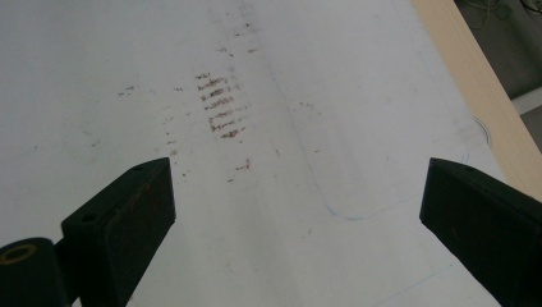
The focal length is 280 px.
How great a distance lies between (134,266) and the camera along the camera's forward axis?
0.070 m

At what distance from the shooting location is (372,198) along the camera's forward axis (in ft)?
0.889

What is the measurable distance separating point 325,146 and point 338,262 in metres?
0.109

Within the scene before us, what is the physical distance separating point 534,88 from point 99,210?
1722mm

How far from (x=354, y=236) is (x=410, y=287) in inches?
2.72

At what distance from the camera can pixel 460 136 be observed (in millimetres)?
305

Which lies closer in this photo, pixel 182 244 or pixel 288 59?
pixel 182 244

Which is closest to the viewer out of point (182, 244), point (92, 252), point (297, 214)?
point (92, 252)

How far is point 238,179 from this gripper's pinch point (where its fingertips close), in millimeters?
150

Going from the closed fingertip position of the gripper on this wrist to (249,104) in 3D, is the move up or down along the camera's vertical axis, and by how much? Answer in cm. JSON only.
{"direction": "up", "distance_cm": 5.5}

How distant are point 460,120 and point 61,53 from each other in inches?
16.49

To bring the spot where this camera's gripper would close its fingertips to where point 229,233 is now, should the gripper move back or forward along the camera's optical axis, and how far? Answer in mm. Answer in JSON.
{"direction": "forward", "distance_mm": 131}

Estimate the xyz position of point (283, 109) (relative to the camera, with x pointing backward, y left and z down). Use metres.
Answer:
(-0.280, -0.013, -0.044)

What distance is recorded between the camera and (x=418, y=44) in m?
0.328

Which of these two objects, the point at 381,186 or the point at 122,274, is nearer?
the point at 122,274

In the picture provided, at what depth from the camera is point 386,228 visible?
266 millimetres

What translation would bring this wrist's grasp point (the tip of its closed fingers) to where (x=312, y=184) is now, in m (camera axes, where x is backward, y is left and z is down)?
(-0.153, -0.031, 0.024)

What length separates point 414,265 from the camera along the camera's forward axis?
26.1cm

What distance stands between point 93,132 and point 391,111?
0.295m

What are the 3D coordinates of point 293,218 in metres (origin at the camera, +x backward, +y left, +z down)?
(-0.255, -0.021, 0.060)

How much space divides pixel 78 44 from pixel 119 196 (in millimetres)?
273

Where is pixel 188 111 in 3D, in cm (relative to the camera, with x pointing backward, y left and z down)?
(-26.5, 7.8, -3.9)

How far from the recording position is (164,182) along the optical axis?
86 millimetres

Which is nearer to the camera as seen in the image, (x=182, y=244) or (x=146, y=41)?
(x=182, y=244)

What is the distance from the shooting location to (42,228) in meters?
0.223

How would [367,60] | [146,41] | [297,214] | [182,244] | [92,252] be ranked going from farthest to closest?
[367,60]
[146,41]
[297,214]
[182,244]
[92,252]

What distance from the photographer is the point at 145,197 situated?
0.075 metres
